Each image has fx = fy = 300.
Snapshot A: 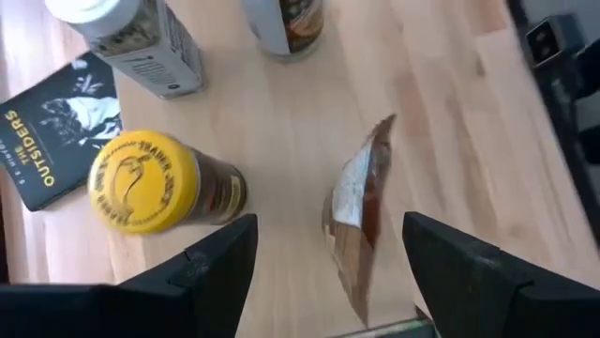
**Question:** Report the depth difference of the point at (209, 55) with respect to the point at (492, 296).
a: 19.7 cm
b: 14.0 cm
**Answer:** a: 19.7 cm

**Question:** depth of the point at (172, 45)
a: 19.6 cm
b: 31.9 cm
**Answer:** a: 19.6 cm

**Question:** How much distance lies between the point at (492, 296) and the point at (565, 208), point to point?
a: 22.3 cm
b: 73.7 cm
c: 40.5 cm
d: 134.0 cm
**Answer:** c: 40.5 cm

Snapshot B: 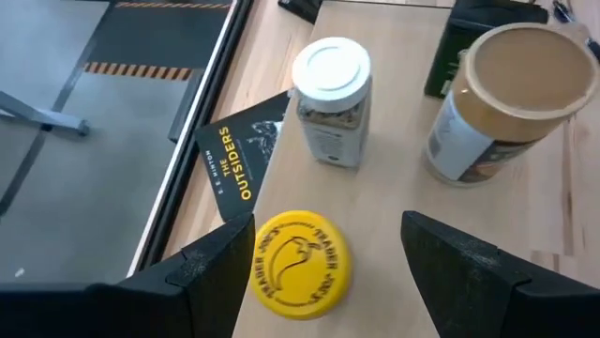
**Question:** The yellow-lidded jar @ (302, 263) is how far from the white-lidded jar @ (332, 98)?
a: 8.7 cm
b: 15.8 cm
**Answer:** a: 8.7 cm

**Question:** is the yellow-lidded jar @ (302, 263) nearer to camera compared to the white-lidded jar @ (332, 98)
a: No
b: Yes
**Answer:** b: Yes

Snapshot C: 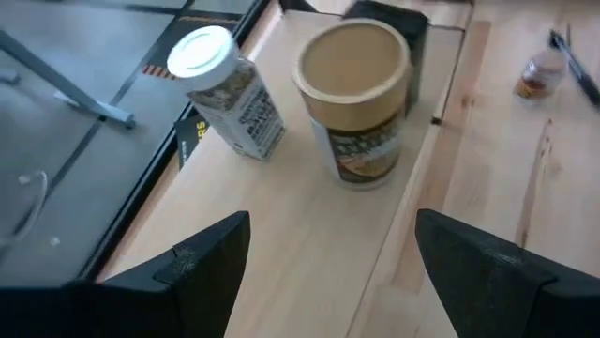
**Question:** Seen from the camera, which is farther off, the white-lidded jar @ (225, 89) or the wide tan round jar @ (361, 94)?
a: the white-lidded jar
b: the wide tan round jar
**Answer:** a: the white-lidded jar

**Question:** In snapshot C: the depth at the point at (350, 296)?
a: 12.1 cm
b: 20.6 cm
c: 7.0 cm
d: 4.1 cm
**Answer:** b: 20.6 cm

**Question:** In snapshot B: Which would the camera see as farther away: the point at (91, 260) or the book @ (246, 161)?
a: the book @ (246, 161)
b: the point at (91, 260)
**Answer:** b: the point at (91, 260)

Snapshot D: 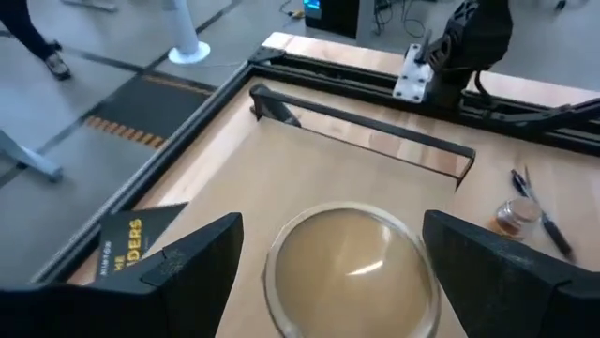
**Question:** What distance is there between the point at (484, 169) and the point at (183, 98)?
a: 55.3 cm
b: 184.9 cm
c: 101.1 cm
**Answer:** b: 184.9 cm

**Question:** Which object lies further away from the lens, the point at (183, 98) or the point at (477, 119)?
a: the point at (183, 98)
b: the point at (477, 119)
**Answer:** a: the point at (183, 98)

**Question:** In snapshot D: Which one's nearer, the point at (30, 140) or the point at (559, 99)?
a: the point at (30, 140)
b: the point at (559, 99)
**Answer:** b: the point at (559, 99)

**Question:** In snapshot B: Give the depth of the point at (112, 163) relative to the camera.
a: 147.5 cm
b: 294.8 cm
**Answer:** a: 147.5 cm

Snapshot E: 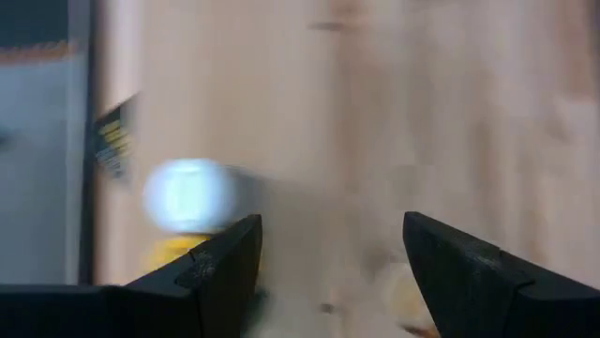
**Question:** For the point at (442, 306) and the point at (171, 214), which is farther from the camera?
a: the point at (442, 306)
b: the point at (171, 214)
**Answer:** b: the point at (171, 214)

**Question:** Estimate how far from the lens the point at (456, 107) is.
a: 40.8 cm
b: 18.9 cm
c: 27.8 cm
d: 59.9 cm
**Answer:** a: 40.8 cm

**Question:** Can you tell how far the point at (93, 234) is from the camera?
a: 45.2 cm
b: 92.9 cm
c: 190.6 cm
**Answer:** a: 45.2 cm

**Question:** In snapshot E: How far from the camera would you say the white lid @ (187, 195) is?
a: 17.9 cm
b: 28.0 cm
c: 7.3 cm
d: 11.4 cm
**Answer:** b: 28.0 cm

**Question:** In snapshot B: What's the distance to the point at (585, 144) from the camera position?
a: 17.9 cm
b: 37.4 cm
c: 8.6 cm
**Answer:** b: 37.4 cm

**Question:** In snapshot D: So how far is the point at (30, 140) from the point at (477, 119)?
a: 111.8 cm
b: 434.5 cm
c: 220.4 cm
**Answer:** c: 220.4 cm

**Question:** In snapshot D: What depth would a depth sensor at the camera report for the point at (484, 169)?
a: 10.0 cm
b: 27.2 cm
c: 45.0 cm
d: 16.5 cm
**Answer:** c: 45.0 cm

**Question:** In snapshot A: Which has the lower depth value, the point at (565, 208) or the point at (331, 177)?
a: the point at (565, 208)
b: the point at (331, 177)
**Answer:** b: the point at (331, 177)

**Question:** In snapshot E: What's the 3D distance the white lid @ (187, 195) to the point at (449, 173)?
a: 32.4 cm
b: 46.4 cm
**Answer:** a: 32.4 cm

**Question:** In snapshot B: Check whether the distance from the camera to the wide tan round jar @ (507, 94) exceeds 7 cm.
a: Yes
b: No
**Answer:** a: Yes

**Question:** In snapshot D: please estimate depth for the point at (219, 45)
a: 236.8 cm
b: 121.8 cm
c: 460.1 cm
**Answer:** a: 236.8 cm

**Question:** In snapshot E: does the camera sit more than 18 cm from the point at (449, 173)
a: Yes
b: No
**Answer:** a: Yes

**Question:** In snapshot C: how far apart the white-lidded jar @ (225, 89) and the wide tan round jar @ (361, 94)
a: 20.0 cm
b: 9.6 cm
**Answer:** b: 9.6 cm

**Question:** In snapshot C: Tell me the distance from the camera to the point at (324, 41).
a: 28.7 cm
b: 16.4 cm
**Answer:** b: 16.4 cm

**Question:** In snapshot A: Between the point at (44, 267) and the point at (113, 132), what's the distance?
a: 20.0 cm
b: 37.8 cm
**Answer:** a: 20.0 cm

